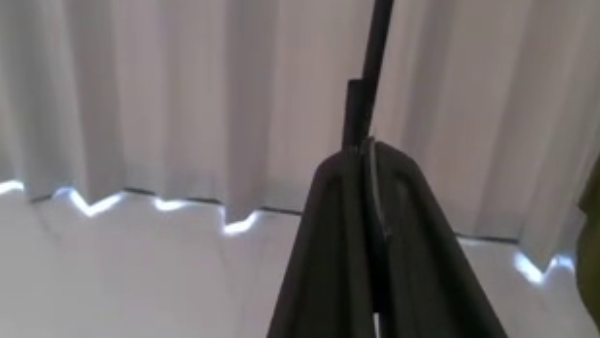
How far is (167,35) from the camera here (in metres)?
1.514

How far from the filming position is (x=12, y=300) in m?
1.436

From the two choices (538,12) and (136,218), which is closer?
(538,12)

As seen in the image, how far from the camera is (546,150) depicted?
1.568 meters

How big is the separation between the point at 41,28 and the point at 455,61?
0.990 meters

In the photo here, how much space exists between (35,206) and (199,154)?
470mm

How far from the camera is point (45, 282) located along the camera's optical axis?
4.887ft

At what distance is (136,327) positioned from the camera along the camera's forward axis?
1.397 metres

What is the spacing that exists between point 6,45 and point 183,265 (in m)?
0.670

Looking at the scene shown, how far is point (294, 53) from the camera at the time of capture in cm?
153.3

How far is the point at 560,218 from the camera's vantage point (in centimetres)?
160.1

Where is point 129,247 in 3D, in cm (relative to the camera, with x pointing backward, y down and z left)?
(-161.6, 20.3, 43.2)

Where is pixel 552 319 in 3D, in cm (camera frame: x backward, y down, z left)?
(-152.6, 37.1, -62.2)

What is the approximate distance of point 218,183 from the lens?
1736mm

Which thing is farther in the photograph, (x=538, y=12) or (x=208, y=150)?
(x=208, y=150)

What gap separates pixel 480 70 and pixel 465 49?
6.6cm

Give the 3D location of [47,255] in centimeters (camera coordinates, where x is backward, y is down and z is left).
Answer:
(-157.2, 21.7, 62.5)

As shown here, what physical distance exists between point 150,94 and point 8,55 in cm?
34.1

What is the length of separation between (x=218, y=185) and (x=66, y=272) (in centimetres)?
45.4

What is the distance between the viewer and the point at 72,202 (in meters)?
1.750
